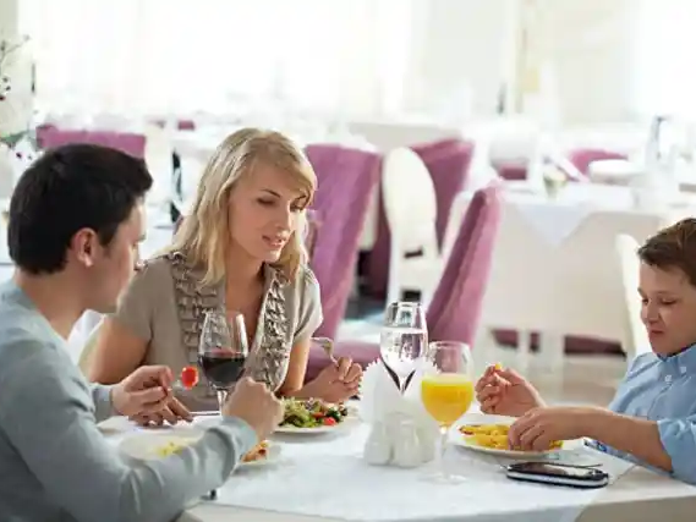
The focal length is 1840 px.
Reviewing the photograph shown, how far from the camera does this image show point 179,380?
3.52m

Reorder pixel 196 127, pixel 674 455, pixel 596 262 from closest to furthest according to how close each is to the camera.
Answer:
1. pixel 674 455
2. pixel 596 262
3. pixel 196 127

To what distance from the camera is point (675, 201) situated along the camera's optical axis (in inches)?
292

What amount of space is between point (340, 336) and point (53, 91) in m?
4.66

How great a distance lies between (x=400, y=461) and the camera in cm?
274

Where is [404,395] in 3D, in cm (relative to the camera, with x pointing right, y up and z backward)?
(9, -21, -292)

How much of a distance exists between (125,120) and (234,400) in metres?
9.12

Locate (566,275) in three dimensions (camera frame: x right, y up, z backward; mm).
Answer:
(888, -60, -7449)

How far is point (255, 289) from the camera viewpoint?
3.67 m

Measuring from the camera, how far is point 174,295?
11.7ft

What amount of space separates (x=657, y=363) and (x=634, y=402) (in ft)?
0.27

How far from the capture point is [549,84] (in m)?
12.2

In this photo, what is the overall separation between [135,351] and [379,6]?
10.4 metres

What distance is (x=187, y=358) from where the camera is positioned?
3551 millimetres

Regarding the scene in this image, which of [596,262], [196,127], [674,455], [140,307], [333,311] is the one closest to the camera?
[674,455]

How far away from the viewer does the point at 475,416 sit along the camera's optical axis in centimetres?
322

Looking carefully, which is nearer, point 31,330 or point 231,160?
point 31,330

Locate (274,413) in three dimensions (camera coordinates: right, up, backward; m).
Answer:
(-0.10, -0.22, -2.62)

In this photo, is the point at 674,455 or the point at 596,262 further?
the point at 596,262

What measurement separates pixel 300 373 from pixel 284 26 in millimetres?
9790

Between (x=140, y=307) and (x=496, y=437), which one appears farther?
(x=140, y=307)

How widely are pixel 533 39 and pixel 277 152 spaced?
412 inches

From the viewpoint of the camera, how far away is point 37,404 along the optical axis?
2.28 meters
